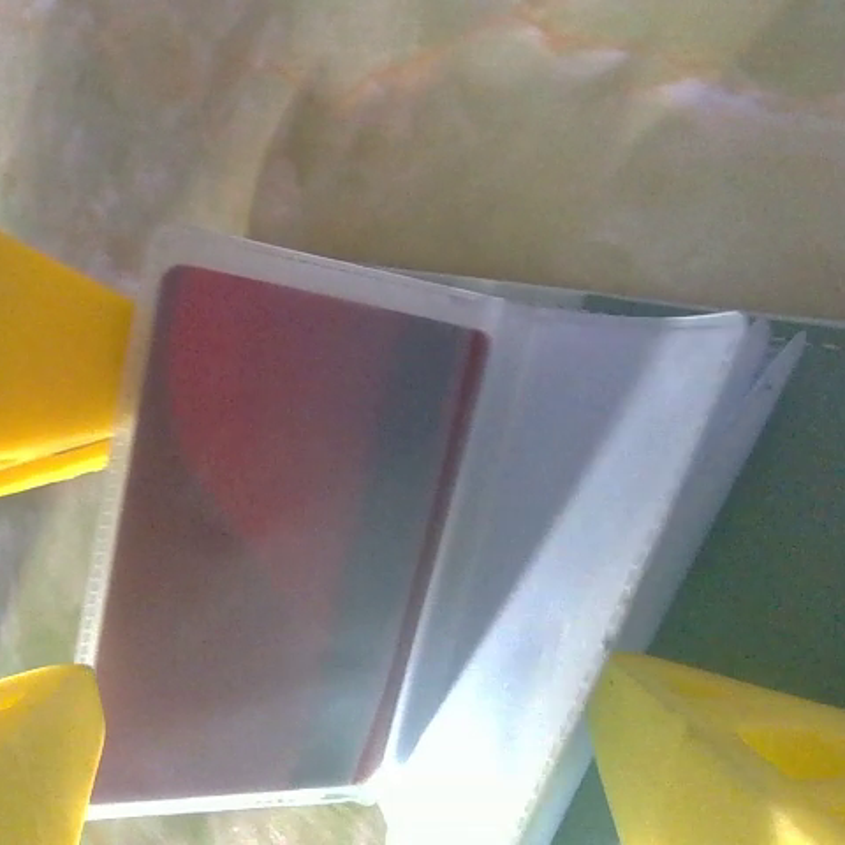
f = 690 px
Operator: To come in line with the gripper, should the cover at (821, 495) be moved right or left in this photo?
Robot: left
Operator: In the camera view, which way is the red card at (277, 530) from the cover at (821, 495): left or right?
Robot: left
